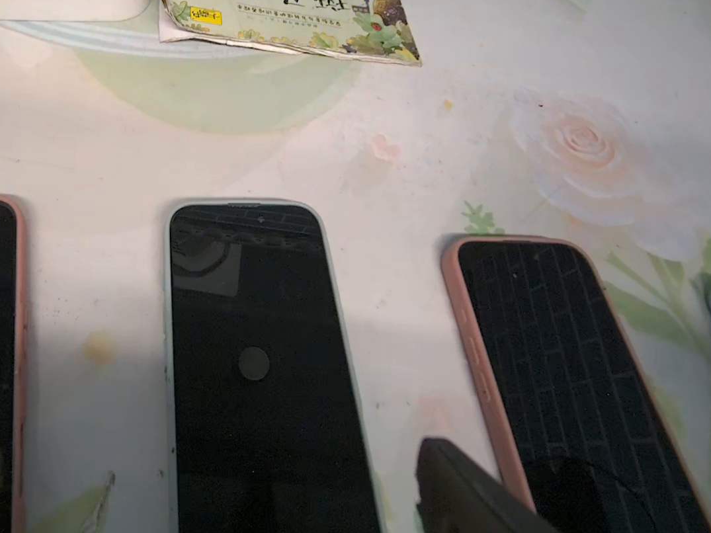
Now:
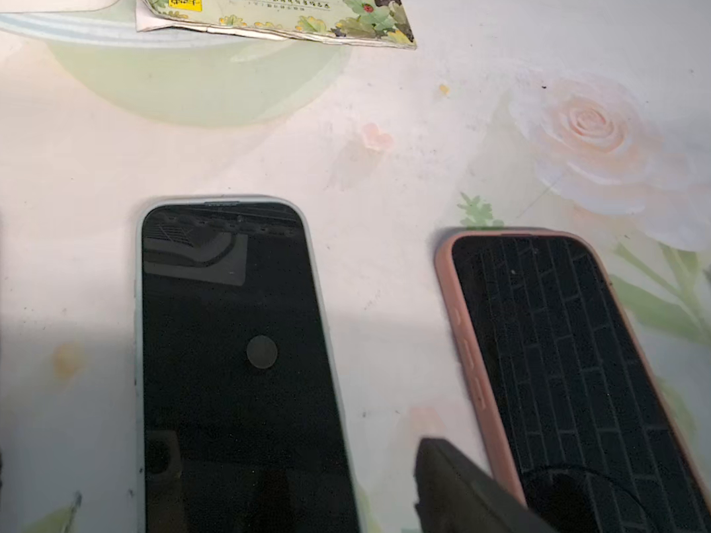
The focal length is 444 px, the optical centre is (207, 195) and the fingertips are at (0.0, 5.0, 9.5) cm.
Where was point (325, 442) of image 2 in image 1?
[343, 430]
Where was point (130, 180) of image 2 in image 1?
[156, 182]
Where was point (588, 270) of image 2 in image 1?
[585, 276]
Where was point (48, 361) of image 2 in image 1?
[82, 348]
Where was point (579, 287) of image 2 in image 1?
[576, 292]
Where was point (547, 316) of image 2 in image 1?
[548, 317]
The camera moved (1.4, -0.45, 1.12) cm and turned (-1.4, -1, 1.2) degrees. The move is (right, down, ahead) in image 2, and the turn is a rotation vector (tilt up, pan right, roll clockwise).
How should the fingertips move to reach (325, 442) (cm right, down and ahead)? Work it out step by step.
In image 1: (343, 430)
Lens distortion: small
Corrected for the turn = (343, 430) rotated by (1.4, 1, -1.2) degrees = (355, 415)
Parallax in x = 355 - 325 = 30 px
Pixels from centre = 355 - 207 = 148 px
Depth = (focal length × move right - pixels from centre × move ahead) / parallax = (444 × 1.4 - 148 × 1.12) / 30 = (621.6 - 165.76) / 30 = 455.84 / 30 = 15.2 cm
Right of the camera ≈ 4.1 cm
Down from the camera ≈ 7.9 cm
From the fingertips = (right, down, depth) - fingertips = (4.1, 7.9, 15.2) - (0.0, 5.0, 9.5) = (4.1, 2.9, 5.7) cm
Between the fingers? no
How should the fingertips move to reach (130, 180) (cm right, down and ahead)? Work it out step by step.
In image 1: (156, 182)
Lens distortion: small
Corrected for the turn = (156, 182) rotated by (1.4, 1, -1.2) degrees = (163, 172)
Parallax in x = 163 - 130 = 33 px
Pixels from centre = 163 - 207 = -44 px
Depth = (focal length × move right - pixels from centre × move ahead) / parallax = (444 × 1.4 - (-44) × 1.12) / 33 = (621.6 - (-49.28)) / 33 = 670.88 / 33 = 20.3 cm
Right of the camera = (x - centre x) × depth / focal length = (130 - 207) × 20.3 / 444 = -3.5 cm
Down from the camera = (y - centre y) × depth / focal length = (180 - 195) × 20.3 / 444 = -0.7 cm
From the fingertips = (right, down, depth) - fingertips = (-3.5, -0.7, 20.3) - (0.0, 5.0, 9.5) = (-3.5, -5.7, 10.8) cm
Between the fingers? no
